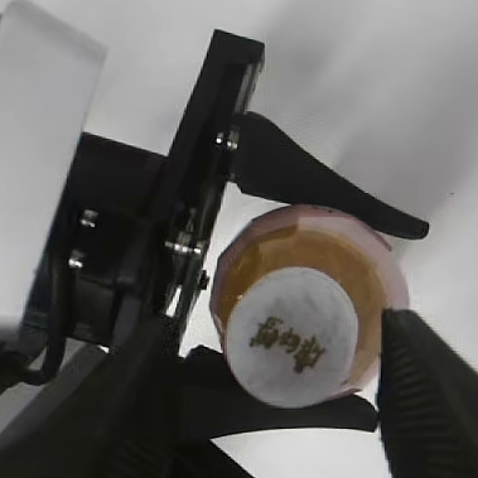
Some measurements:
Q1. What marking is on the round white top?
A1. It has gold-brown characters printed on it.

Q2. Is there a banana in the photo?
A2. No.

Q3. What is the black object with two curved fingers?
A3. It is a robotic gripper.

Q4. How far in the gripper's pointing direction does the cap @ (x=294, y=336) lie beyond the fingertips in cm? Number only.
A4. 1.5

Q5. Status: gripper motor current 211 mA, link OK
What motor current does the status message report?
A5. 211 mA

